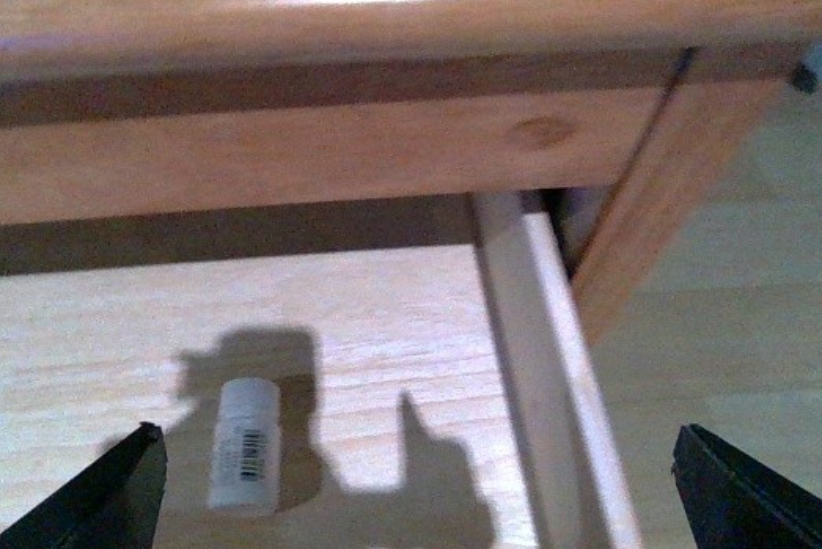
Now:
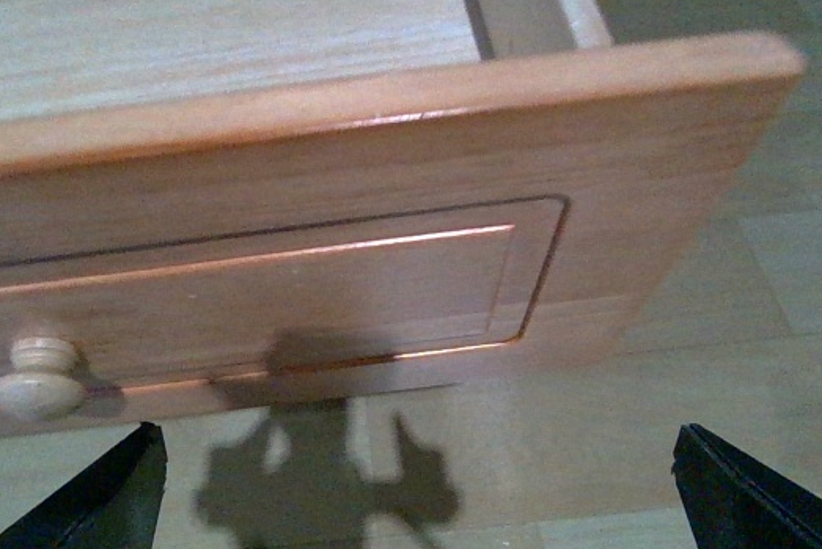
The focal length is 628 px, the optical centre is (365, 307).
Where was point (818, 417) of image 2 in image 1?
out of view
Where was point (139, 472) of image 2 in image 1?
on the gripper
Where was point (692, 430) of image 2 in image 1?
on the gripper
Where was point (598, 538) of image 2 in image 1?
out of view
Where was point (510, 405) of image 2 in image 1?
out of view
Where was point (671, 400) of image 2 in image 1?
out of view
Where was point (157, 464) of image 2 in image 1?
on the gripper
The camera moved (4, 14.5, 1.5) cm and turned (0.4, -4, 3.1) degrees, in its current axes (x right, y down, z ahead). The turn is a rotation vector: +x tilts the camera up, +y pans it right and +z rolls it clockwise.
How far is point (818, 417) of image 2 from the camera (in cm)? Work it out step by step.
In image 1: out of view, so can't triangulate
Depth ≈ 50.5 cm
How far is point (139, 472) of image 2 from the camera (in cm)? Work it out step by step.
In image 1: it moves with the camera, so can't triangulate
Depth ≈ 8.9 cm
